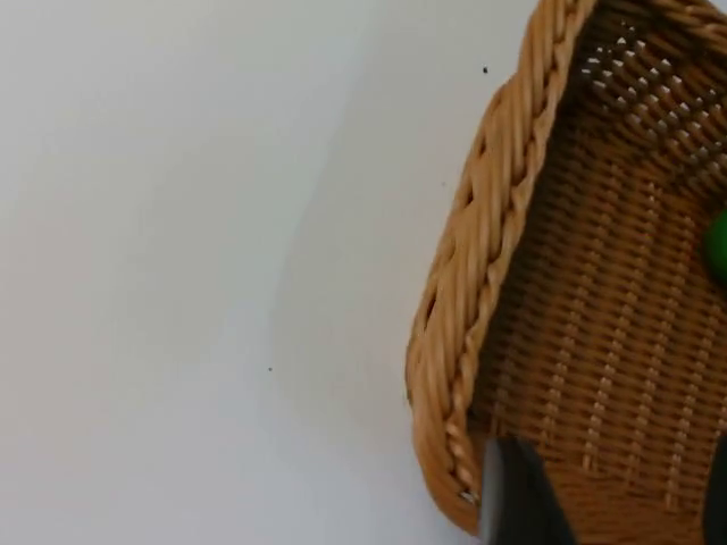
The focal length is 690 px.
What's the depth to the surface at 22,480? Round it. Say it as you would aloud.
twenty centimetres
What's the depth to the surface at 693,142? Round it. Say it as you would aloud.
twenty-nine centimetres
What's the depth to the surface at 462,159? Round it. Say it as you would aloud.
twenty-eight centimetres
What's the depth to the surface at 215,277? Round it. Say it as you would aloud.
twenty-three centimetres
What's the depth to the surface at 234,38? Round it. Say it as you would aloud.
twenty-four centimetres
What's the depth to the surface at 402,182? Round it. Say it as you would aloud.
twenty-seven centimetres
